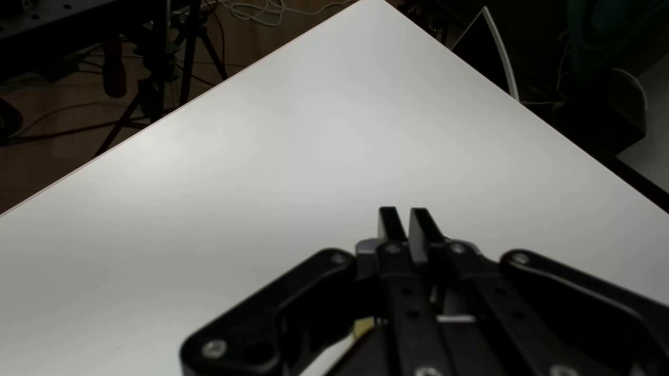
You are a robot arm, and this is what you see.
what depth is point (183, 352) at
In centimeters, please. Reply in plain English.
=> It's about 8 centimetres away.
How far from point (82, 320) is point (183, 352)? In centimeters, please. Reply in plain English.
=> 23 centimetres or so.
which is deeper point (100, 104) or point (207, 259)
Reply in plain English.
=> Point (100, 104) is further away.
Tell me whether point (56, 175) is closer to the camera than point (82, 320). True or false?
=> False.
